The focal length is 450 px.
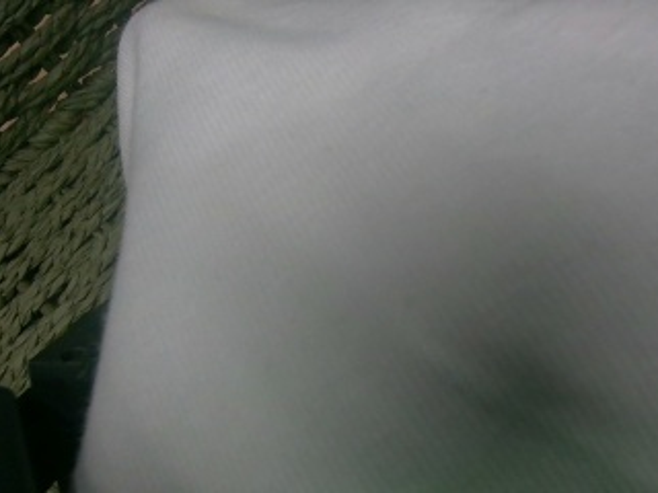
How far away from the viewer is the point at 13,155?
0.132m

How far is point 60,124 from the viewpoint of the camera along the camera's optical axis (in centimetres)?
13.5

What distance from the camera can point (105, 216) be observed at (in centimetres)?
12.6

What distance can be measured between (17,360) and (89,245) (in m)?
0.033

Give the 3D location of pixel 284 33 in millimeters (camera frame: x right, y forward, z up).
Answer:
(-5, 54, 25)

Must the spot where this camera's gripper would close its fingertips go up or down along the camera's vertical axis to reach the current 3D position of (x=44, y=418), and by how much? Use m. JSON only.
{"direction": "down", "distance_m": 0.016}

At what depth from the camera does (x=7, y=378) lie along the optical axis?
11.8 centimetres

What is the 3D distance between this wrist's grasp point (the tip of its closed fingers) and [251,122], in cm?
7.1

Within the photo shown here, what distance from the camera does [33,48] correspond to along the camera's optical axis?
11.9 centimetres

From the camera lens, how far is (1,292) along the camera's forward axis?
0.406 ft

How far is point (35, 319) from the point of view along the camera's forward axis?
0.397 ft

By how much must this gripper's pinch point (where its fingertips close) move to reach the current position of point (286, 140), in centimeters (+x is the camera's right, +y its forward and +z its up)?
(-2.3, -6.5, 1.7)

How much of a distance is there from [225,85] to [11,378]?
10.7 cm

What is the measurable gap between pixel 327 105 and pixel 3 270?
119 millimetres

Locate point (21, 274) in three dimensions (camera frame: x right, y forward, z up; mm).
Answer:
(-81, 124, -7)

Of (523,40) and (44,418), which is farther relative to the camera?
(44,418)

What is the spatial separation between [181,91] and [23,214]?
10.1 centimetres

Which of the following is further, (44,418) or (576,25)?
(44,418)

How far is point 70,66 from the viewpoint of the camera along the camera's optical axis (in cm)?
13.0

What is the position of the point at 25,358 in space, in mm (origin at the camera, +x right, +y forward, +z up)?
(-76, 118, -28)

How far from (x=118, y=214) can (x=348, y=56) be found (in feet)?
0.326

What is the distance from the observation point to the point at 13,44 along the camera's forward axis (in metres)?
0.117
